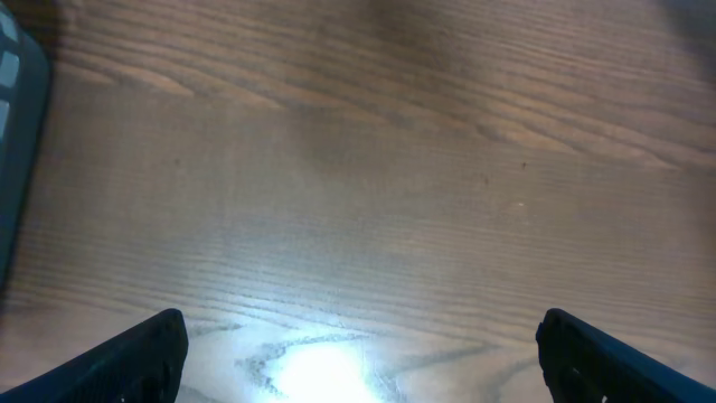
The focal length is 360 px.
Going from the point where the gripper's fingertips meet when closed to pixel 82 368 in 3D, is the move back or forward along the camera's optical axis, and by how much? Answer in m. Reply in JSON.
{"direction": "back", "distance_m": 0.028}

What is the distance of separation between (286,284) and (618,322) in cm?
30.8

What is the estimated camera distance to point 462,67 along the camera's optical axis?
1.056 feet

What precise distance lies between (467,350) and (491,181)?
0.497 feet

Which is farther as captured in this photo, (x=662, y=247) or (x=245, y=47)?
(x=662, y=247)

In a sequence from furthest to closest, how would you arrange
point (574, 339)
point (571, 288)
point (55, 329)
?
point (571, 288) > point (55, 329) > point (574, 339)

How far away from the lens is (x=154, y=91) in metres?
0.293

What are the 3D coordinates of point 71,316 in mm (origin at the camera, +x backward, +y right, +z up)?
(-284, -230, -90)

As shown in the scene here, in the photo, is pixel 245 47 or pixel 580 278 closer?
pixel 245 47

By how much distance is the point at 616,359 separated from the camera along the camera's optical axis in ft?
0.217

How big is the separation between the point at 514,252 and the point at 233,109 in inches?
10.76

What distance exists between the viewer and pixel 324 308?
307 mm

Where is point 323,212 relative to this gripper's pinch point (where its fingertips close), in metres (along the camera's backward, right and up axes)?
(-0.212, -0.031, 0.026)

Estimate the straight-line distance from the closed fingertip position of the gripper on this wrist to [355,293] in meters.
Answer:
0.219

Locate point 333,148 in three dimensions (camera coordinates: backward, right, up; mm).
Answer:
(-309, -24, 46)

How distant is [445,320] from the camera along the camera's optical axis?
31.8cm

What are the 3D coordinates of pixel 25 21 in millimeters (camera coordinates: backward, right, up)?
(-282, -263, 141)

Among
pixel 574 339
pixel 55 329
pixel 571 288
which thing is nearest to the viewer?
pixel 574 339

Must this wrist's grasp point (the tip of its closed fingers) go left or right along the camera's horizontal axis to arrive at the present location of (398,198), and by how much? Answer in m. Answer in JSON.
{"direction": "right", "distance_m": 0.033}

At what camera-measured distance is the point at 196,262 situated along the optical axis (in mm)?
295

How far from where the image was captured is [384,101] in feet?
1.030

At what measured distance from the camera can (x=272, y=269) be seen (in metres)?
0.302

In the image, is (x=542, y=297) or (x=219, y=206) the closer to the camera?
(x=219, y=206)

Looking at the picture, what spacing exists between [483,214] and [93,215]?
32.4 centimetres

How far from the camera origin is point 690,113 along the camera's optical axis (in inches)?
13.70

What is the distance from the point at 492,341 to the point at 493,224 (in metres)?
0.105

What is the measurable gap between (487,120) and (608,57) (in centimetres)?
13.6
